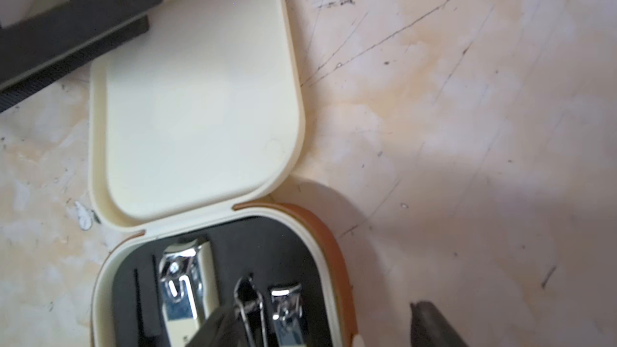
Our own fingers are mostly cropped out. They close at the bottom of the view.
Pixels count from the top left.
> The wide clipper near [185, 290], left or right of the fingertips, and how much? Roughly is fine. Write numbers in words.
left five centimetres
> Measure how far the narrow clipper near [292, 325] is from the gripper's fingertips. Roughly is fine. Write numbers in words.
three centimetres
> Estimate the distance from the camera to the wide clipper near [185, 290]. Roughly is fine. Write numbers in words.
thirteen centimetres
